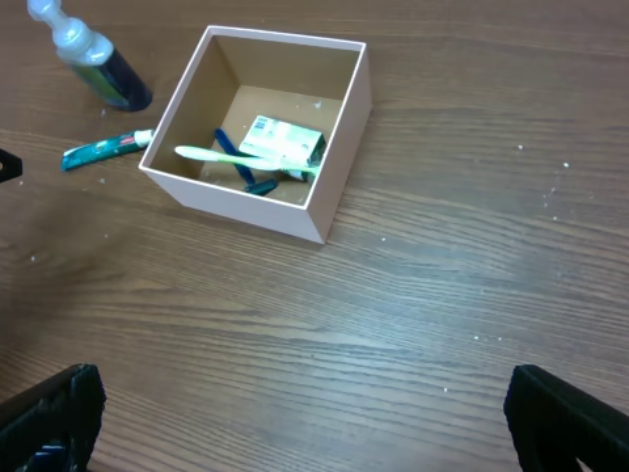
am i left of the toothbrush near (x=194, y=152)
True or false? False
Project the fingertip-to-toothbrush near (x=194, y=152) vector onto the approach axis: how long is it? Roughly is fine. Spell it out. Sixteen inches
